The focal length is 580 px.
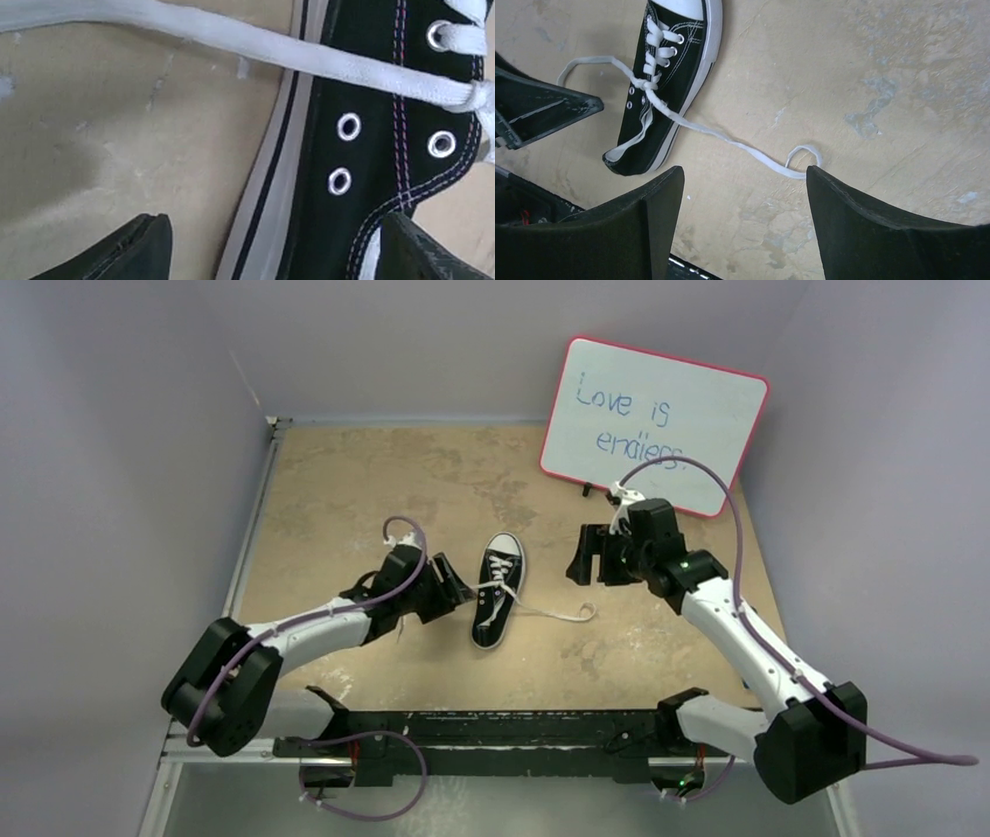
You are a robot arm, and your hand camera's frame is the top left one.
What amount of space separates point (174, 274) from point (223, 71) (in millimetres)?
69

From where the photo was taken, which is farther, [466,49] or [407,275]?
[466,49]

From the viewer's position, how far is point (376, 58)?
170mm

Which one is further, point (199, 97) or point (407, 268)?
point (199, 97)

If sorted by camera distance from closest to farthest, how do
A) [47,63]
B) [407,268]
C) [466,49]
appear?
[407,268], [47,63], [466,49]

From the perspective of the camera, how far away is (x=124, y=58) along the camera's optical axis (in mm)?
160

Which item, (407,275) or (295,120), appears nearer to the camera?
(407,275)

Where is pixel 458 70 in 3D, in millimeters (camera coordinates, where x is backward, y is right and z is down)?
(-174, 66, -22)

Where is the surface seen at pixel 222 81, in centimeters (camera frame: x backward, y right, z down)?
(-18.1, -0.7, -1.8)

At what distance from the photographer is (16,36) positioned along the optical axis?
0.469 ft

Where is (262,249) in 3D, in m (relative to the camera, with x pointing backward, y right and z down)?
(-0.187, 0.005, 0.035)

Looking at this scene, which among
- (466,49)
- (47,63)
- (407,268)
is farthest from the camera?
(466,49)

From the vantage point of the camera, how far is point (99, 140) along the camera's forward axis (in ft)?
0.54

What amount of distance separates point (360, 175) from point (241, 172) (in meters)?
0.04

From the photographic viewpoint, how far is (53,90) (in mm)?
152

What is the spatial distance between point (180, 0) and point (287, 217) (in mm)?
73

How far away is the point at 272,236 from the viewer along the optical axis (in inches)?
7.26

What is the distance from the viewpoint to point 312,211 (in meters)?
0.18

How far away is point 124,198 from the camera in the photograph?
174 mm

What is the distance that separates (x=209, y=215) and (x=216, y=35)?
0.06m

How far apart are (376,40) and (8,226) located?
0.375 ft

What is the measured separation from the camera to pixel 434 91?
0.546ft

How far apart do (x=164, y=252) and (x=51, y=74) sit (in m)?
0.05
